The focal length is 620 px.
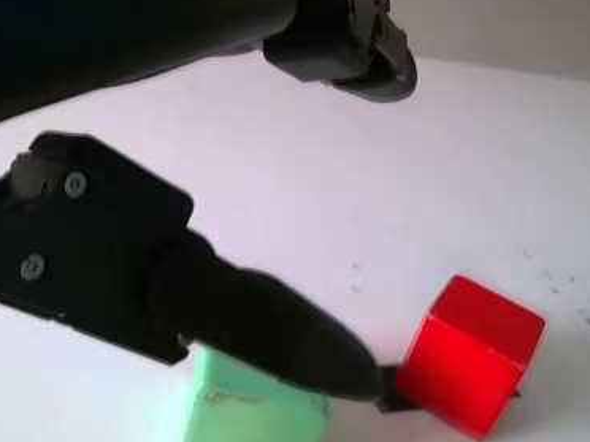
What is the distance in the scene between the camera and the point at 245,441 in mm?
254

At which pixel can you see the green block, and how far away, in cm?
[248, 422], 25.0 cm

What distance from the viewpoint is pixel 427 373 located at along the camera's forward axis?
12.33 inches

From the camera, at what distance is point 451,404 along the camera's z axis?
0.31 meters

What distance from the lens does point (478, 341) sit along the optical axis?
29.5 centimetres
